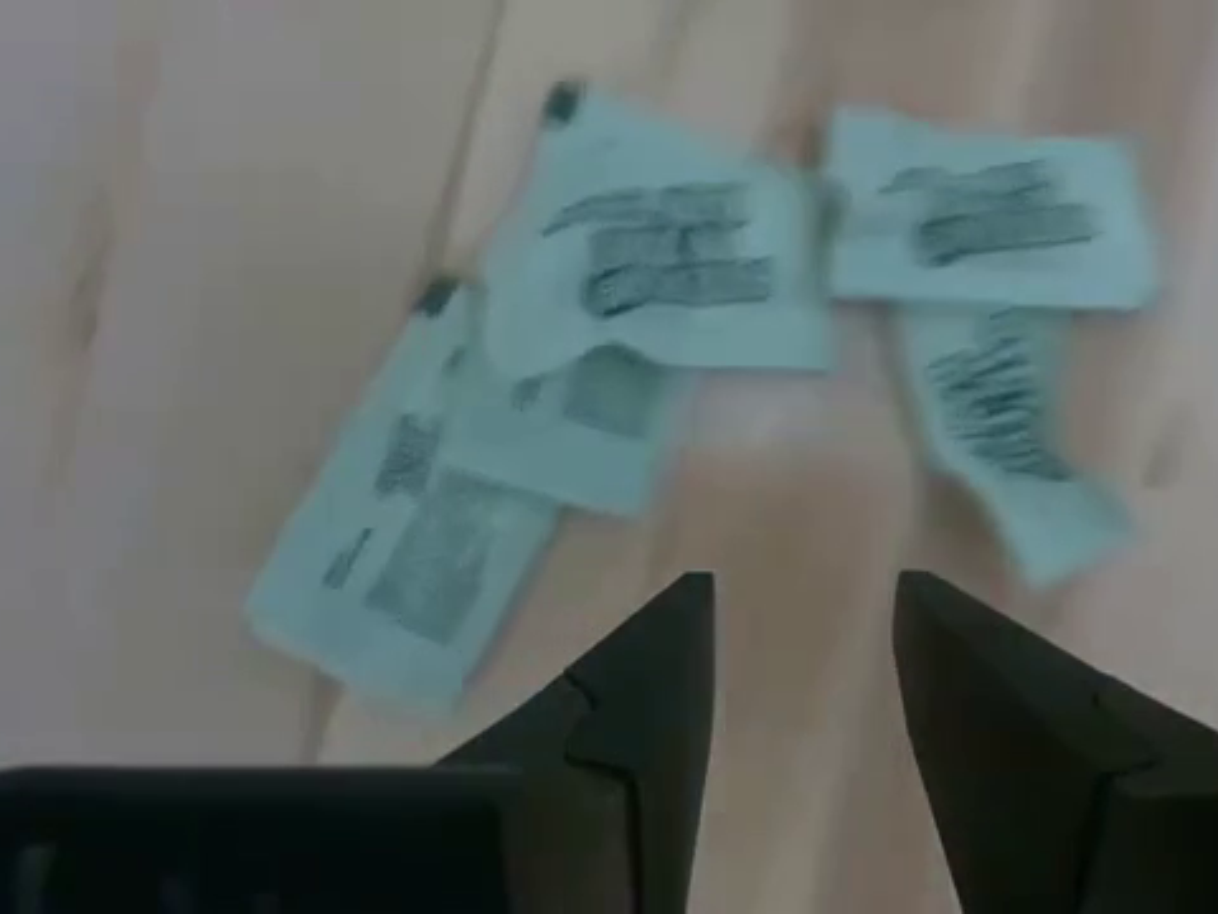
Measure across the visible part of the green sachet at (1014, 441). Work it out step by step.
Real span: about 5.0 cm
Edges: (975, 313), (1057, 582)
Apparent span = sqrt((1057 - 975)^2 + (582 - 313)^2) = 281 px
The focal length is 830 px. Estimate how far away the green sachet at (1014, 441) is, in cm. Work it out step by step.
Depth = focal length * real span / apparent span = 830 * 5.0 / 281 = 14.8 cm
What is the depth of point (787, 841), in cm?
14.9
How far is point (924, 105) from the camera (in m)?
0.14
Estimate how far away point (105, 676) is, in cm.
12.2
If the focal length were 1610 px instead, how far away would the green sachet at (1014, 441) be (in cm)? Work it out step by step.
Depth = focal length * real span / apparent span = 1610 * 5.0 / 281 = 28.6 cm
